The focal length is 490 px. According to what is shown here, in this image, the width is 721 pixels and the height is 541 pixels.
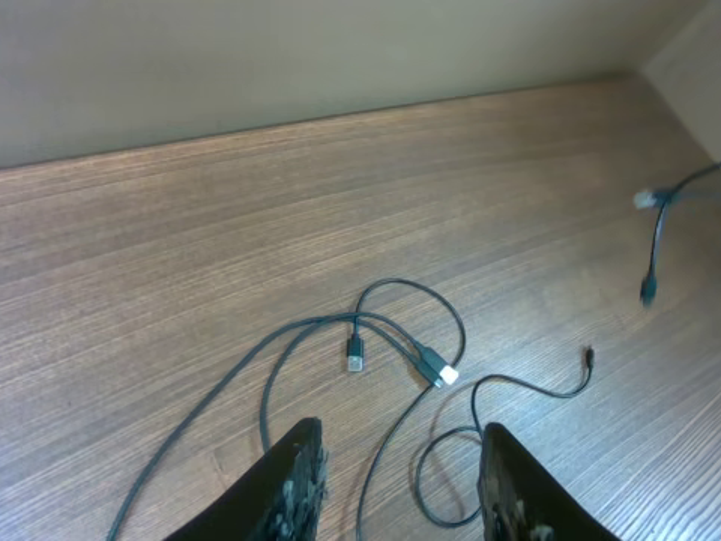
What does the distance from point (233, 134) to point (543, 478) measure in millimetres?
508

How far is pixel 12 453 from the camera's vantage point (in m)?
0.343

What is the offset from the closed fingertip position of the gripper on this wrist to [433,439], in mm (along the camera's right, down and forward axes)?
(58, 118, 339)

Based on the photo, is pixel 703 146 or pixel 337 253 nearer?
pixel 337 253

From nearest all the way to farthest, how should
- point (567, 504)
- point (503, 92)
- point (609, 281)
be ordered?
point (567, 504), point (609, 281), point (503, 92)

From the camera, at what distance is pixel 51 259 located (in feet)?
1.339

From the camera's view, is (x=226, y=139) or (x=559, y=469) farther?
(x=226, y=139)

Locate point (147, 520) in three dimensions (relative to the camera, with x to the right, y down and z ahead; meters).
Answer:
(-0.145, 0.172, 0.347)

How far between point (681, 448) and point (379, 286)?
1.289 ft

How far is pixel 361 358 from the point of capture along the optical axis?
442 mm

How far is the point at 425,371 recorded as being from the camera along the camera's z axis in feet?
1.497

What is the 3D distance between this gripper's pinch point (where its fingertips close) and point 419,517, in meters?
0.352

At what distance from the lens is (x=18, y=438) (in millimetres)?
348

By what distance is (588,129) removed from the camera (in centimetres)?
74.8

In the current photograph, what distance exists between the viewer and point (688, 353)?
1.933ft

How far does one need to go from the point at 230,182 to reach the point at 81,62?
15.1 cm

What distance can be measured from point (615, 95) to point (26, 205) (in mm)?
870

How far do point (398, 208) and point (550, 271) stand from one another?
0.205 metres

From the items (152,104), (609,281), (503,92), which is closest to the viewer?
(152,104)

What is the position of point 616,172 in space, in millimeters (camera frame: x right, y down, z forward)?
(398, -153, 720)

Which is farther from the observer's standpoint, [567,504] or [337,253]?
[337,253]

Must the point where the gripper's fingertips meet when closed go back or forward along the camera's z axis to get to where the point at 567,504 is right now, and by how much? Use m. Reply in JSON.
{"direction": "back", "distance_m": 0.034}

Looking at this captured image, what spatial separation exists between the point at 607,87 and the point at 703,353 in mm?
495

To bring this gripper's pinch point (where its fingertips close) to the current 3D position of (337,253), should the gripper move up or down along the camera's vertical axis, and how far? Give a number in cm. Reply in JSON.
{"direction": "up", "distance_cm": 5.1}

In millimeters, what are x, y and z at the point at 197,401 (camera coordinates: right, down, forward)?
(-125, 102, 391)

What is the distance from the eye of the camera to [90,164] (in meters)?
0.454

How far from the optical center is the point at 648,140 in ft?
2.618
